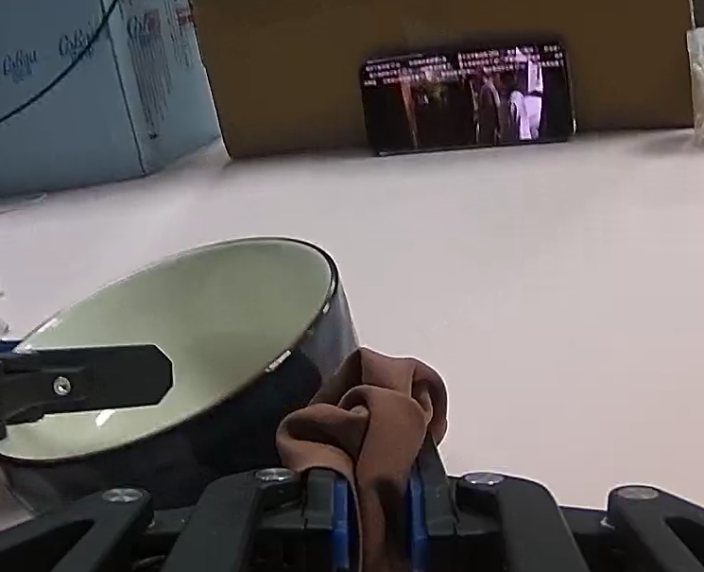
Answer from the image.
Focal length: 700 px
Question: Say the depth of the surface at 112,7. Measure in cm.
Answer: 61 cm

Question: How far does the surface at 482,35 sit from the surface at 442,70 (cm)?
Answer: 4 cm

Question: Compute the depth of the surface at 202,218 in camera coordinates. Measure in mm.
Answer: 499 mm

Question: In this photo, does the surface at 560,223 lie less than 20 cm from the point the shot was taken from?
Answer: no

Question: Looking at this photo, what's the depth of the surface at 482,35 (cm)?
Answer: 52 cm

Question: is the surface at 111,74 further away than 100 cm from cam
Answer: no

